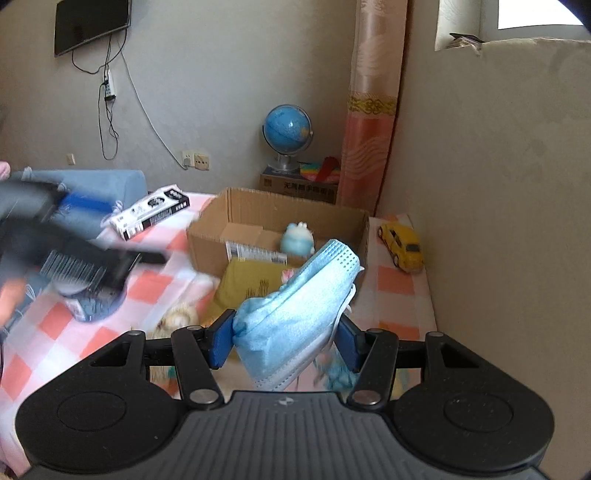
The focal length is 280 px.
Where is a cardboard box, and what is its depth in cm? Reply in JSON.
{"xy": [243, 224], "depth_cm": 45.6}
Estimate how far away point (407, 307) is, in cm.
34.0
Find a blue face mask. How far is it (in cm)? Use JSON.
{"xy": [282, 331], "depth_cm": 11.7}
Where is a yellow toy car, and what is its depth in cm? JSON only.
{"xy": [399, 237], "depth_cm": 40.6}
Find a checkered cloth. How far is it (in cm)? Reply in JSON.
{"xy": [150, 295], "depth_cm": 33.1}
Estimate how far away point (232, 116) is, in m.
1.19
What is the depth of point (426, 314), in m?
0.33
